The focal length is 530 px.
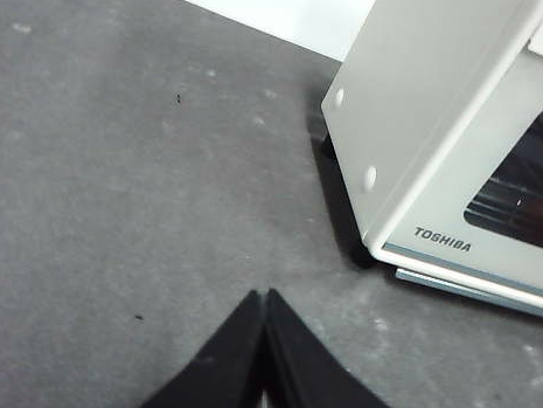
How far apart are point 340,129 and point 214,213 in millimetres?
145

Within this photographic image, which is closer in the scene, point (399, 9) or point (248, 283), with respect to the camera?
point (248, 283)

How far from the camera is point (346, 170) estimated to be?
0.402 m

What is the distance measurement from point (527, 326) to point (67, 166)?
34.3 centimetres

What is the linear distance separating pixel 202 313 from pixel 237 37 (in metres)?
0.451

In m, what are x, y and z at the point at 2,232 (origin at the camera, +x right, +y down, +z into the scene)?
(-0.136, 0.014, 0.268)

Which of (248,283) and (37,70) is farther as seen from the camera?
(37,70)

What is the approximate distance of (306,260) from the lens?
355 mm

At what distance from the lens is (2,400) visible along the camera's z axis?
0.678ft

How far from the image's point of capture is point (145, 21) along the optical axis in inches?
22.34

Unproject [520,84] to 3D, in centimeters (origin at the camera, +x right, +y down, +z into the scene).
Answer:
(12.8, -6.2, 27.4)

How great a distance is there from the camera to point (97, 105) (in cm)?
39.6

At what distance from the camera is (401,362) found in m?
0.316

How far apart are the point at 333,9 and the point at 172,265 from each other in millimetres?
514

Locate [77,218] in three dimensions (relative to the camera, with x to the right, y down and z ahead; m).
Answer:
(-0.109, 0.008, 0.297)

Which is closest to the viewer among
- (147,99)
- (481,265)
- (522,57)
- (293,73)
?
(522,57)

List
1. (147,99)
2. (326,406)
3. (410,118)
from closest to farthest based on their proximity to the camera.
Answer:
1. (326,406)
2. (410,118)
3. (147,99)

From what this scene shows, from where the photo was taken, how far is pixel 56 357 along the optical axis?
229mm

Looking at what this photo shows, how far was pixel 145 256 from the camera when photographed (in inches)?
11.64

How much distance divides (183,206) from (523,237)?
219 mm

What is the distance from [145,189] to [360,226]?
143 mm

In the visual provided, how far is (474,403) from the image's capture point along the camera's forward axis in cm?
31.6

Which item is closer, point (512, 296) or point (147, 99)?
point (512, 296)
